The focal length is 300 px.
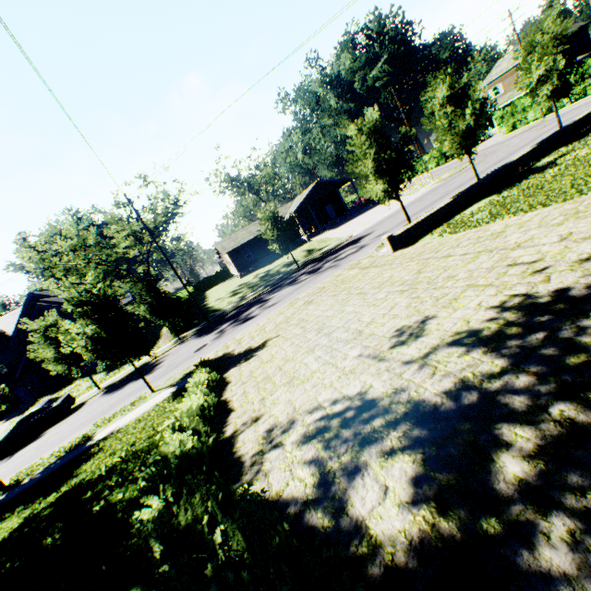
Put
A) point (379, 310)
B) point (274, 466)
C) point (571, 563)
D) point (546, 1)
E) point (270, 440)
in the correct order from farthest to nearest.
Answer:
point (546, 1), point (379, 310), point (270, 440), point (274, 466), point (571, 563)

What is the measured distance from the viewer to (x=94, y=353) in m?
12.5

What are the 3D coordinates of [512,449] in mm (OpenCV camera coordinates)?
(1942, 1379, 2650)

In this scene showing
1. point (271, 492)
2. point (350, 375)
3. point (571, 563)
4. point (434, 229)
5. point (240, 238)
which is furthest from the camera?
point (240, 238)

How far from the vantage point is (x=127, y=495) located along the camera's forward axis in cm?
505

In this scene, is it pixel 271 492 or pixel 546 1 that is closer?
pixel 271 492

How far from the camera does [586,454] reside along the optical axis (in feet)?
7.64

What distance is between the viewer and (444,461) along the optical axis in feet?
9.41

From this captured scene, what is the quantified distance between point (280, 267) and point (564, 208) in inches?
1078

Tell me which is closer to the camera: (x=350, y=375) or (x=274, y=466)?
(x=274, y=466)

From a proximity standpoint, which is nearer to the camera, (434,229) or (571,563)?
(571,563)

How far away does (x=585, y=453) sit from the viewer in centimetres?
234

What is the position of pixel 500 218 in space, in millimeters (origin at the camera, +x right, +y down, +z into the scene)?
(6797, -2562, 9820)

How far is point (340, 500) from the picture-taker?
307cm

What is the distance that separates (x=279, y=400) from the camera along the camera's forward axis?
602 centimetres

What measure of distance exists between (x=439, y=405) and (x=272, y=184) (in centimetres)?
7083

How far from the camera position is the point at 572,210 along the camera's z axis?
6.72m

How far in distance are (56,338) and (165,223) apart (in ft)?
46.4

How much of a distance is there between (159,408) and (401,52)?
3399 inches

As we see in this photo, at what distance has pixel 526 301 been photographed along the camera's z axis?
441 cm

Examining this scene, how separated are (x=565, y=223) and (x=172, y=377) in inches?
629

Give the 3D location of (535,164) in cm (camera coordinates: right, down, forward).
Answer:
(1332, -726, 1642)

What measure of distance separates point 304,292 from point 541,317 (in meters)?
13.7
